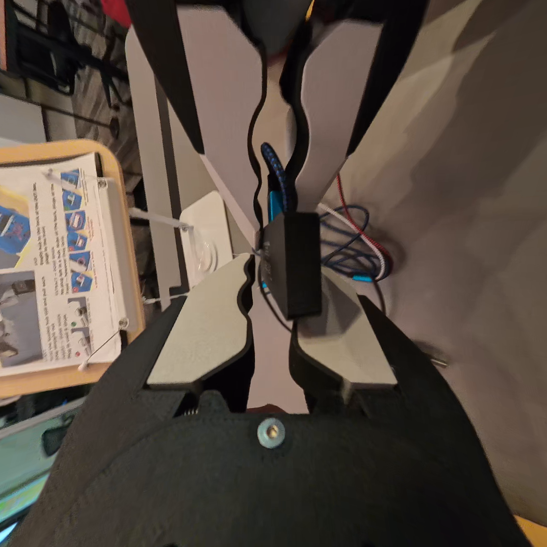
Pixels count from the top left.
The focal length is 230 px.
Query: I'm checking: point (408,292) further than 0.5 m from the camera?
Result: No
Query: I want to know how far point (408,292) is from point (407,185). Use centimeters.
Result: 10.7 cm
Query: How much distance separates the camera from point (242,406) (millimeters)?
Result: 426 mm
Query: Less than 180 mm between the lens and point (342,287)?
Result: Yes
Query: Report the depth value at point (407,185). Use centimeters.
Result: 22.9 cm
